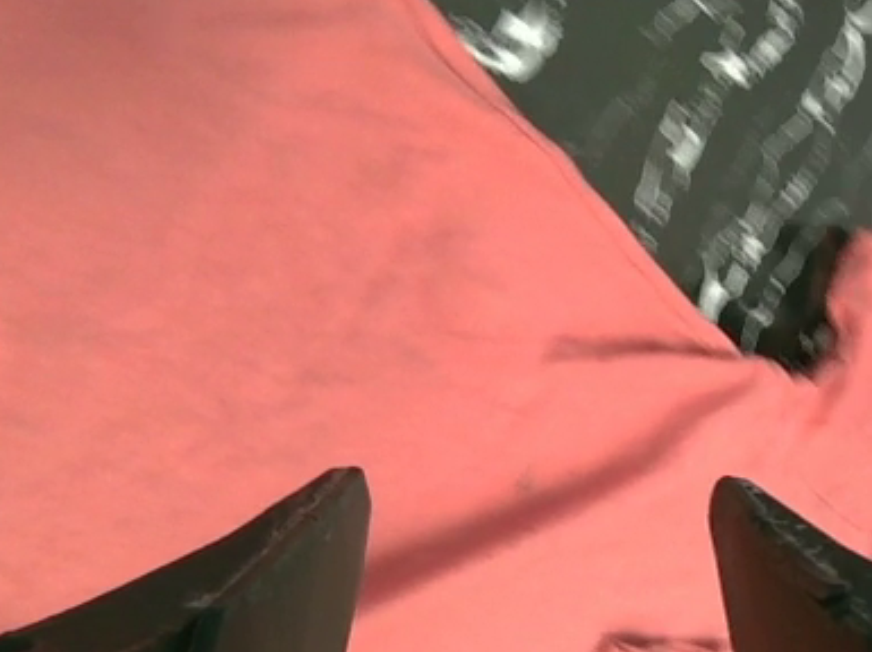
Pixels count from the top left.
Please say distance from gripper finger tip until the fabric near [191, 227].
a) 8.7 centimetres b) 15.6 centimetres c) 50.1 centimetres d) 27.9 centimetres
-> b
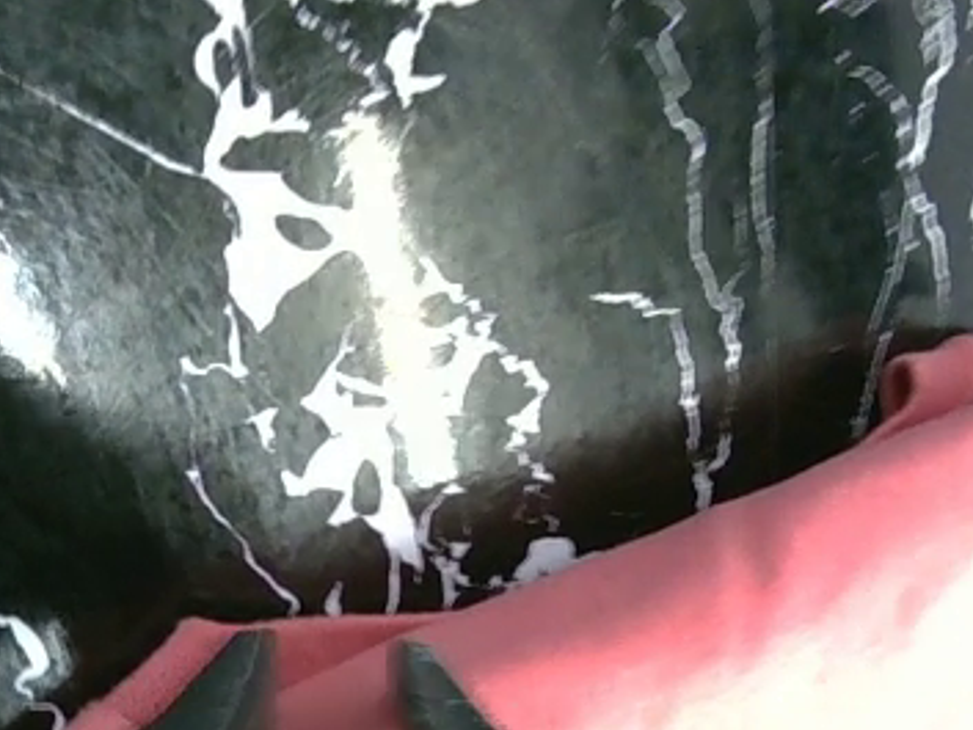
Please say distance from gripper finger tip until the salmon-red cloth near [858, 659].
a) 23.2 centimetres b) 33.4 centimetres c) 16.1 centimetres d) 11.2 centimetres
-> d
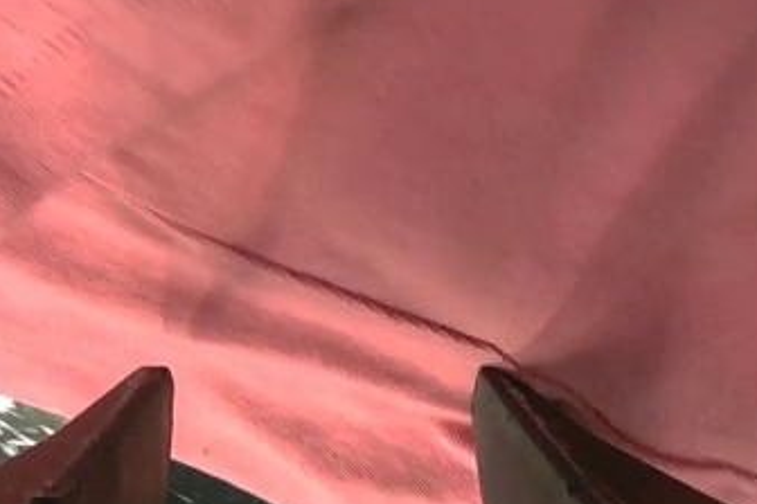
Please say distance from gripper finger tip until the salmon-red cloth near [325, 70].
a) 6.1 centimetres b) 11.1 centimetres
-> a
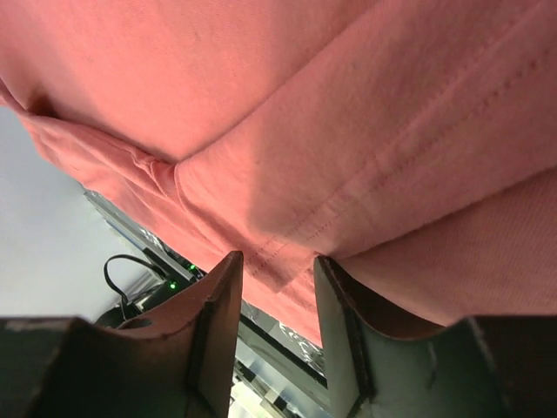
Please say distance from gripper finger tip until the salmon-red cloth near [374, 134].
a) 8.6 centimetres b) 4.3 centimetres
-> a
